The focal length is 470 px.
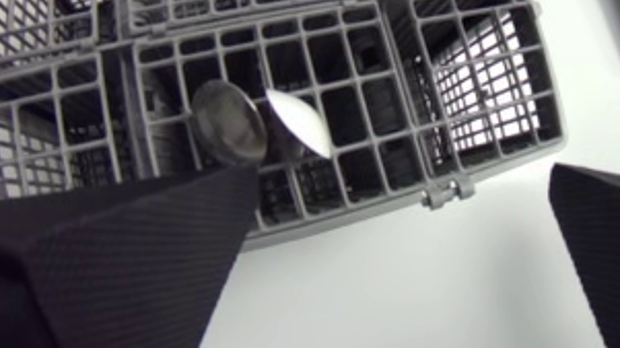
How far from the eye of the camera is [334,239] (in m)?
0.272

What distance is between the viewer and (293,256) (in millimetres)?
269

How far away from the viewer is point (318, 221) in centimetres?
15.1

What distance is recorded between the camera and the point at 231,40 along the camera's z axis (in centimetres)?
15.5

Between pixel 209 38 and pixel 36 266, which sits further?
pixel 209 38

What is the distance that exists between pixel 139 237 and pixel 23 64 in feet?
0.361

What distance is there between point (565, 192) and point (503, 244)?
0.207m

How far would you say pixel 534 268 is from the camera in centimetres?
28.7

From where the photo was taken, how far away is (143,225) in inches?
2.80

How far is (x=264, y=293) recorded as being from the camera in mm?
266

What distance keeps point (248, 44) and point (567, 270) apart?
269 millimetres

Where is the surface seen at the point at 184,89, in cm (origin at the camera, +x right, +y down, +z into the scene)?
(-4.2, -2.6, 14.8)

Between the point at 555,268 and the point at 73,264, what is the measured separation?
31.0 centimetres

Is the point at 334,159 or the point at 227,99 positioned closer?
the point at 227,99

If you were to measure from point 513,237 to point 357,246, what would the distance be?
0.105 metres

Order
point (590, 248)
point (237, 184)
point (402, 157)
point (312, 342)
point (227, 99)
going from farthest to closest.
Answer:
point (312, 342)
point (402, 157)
point (227, 99)
point (237, 184)
point (590, 248)

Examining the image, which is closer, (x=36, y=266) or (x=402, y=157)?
(x=36, y=266)

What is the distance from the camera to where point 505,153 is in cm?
16.8

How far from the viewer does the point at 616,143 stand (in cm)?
30.3

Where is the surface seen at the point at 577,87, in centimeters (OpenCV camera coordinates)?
(19.7, -5.8, 30.1)

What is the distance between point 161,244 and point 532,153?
5.48 inches

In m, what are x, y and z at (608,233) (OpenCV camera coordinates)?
(0.056, 0.014, 0.076)

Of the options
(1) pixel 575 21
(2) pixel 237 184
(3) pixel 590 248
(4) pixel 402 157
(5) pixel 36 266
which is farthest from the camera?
(1) pixel 575 21
